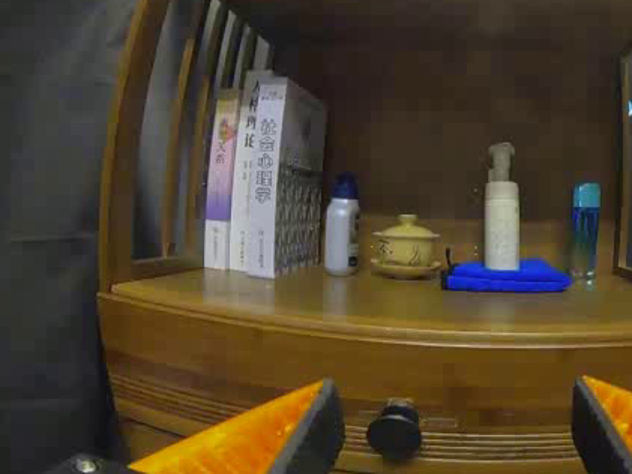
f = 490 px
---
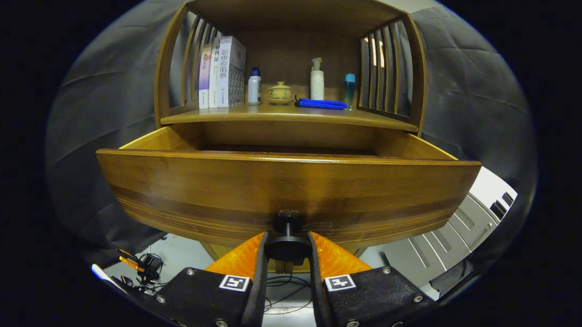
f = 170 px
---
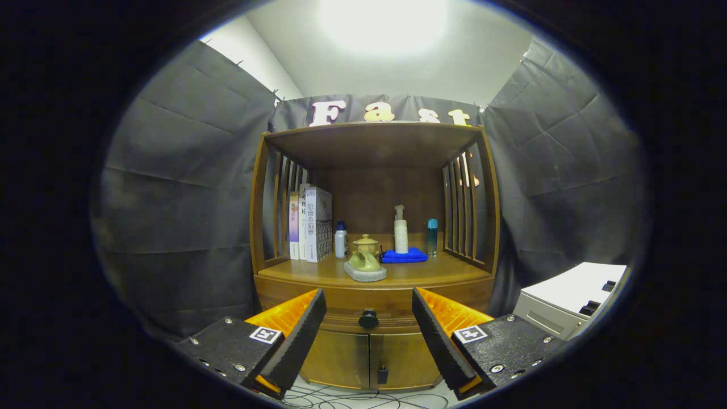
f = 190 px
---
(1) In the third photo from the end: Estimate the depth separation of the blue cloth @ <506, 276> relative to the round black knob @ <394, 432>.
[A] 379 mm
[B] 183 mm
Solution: [B]
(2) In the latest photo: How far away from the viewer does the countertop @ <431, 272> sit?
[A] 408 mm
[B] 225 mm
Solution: [A]
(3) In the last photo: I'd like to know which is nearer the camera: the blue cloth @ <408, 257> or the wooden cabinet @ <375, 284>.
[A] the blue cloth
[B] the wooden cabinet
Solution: [B]
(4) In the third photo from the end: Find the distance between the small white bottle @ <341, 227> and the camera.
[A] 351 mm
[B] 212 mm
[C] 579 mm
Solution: [C]
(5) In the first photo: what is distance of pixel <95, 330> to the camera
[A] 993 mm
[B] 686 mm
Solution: [A]
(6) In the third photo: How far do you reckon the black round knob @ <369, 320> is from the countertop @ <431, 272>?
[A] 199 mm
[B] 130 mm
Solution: [A]
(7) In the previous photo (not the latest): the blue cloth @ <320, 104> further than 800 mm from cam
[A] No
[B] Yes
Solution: [A]
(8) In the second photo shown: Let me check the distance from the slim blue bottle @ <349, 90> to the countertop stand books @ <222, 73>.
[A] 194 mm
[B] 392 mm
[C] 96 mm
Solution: [B]
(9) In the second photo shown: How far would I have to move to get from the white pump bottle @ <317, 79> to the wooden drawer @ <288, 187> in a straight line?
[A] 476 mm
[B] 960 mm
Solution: [A]
